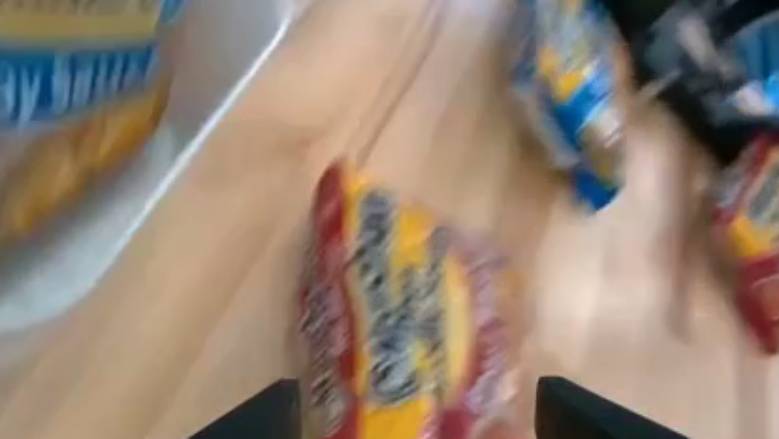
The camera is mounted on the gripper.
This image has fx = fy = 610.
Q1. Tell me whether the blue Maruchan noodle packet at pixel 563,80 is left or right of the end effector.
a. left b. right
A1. b

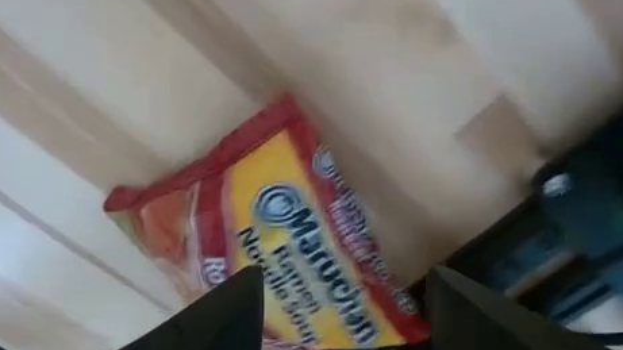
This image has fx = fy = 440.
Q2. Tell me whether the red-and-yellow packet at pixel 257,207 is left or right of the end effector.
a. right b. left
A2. b

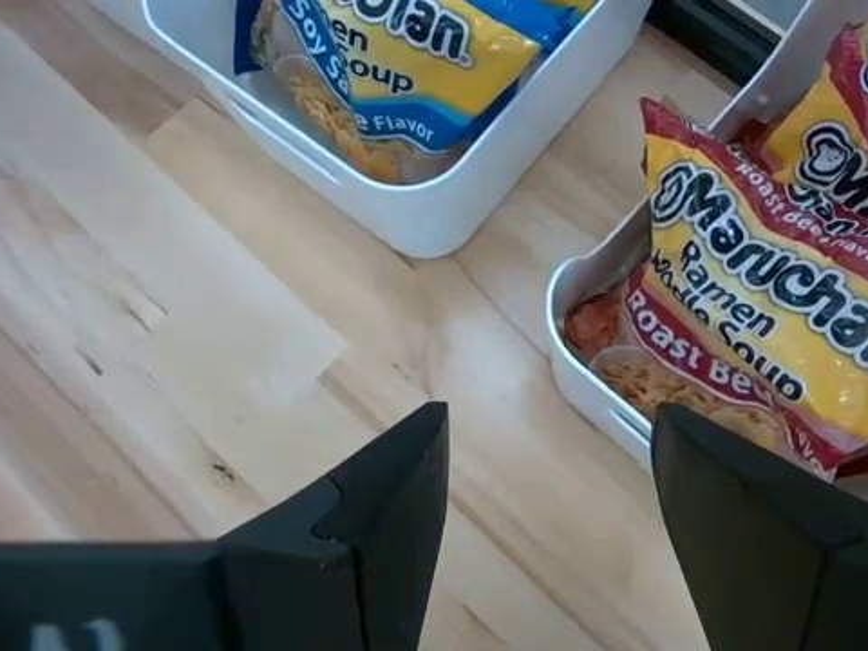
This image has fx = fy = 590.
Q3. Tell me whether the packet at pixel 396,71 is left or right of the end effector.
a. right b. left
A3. b

